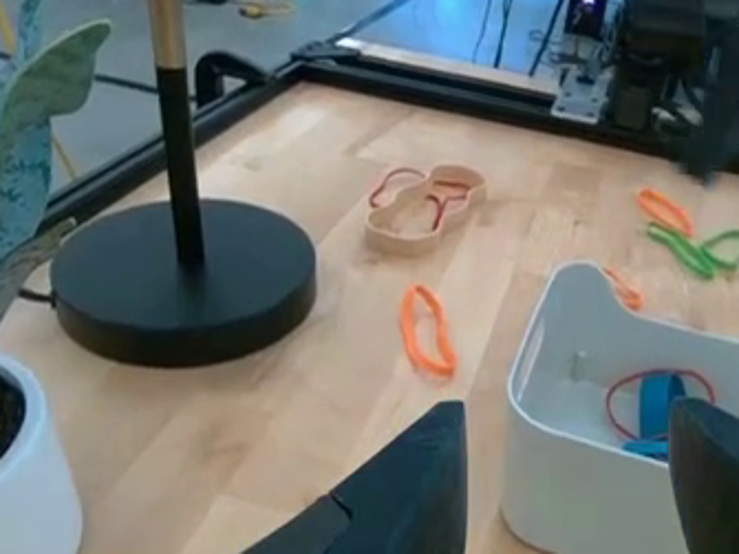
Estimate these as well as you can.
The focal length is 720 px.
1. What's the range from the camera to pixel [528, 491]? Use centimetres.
30.5
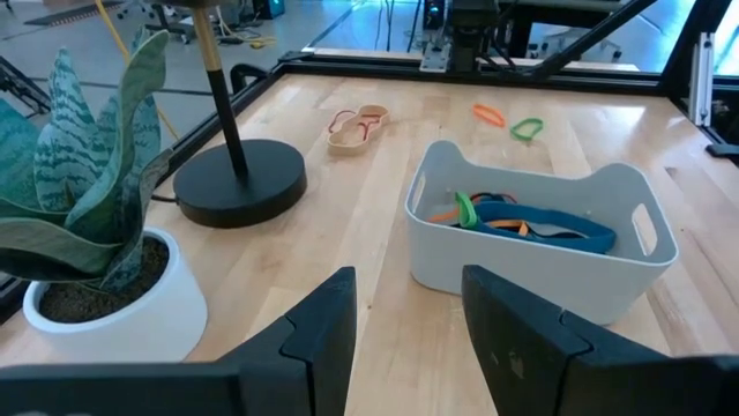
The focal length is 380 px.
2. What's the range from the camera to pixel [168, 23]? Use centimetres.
360.9
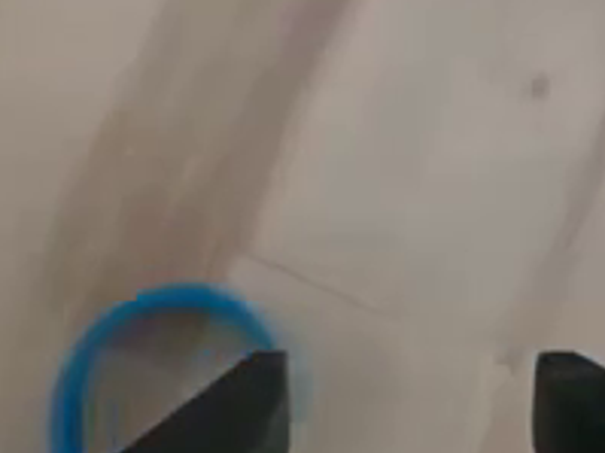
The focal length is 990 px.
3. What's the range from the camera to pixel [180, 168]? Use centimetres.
14.8
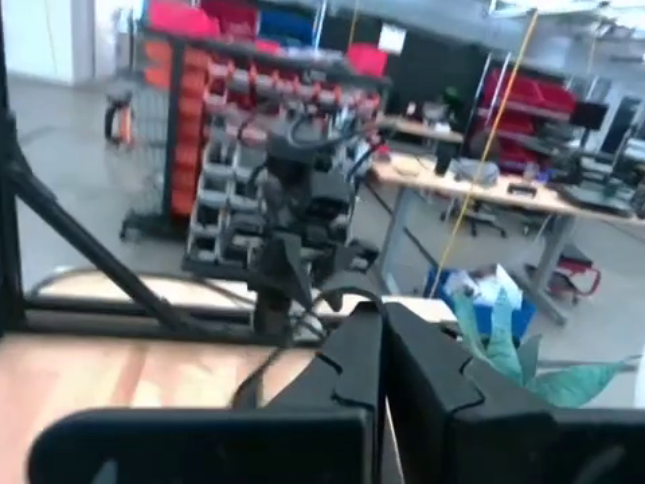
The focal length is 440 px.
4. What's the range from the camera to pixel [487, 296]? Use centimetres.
239.4
